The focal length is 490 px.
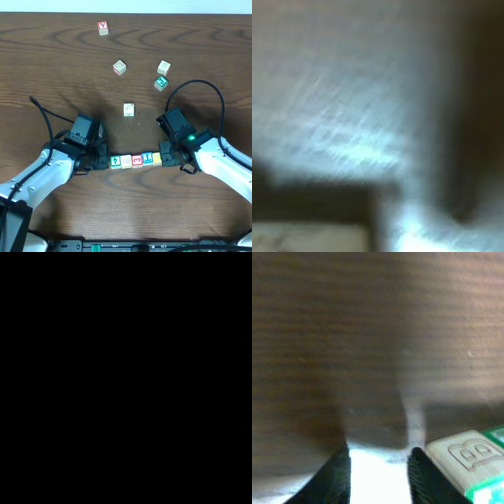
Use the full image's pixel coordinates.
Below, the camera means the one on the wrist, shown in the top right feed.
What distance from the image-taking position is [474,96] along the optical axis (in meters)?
0.10

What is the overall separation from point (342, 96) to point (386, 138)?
0.01 metres

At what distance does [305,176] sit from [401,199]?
22 mm

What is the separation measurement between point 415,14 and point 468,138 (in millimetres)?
28

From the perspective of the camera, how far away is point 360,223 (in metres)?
0.12

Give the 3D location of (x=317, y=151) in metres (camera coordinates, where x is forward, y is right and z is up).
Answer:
(0.113, -0.012, -0.006)

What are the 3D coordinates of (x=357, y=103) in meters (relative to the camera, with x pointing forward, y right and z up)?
(0.109, -0.004, 0.005)

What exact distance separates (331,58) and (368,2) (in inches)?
0.55

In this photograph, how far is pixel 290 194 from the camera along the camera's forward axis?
11.7cm

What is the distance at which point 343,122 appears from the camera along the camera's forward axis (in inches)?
4.35

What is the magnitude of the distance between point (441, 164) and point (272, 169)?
0.04m

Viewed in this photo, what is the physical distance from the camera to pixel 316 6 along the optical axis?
4.18 inches

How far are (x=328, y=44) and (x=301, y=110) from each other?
0.051 feet

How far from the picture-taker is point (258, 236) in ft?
0.37

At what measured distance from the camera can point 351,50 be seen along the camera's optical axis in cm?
10.6

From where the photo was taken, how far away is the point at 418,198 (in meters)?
0.11

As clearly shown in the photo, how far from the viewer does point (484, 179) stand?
0.346 ft

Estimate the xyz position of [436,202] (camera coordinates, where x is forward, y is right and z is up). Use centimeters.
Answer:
(10.9, 1.3, -1.7)
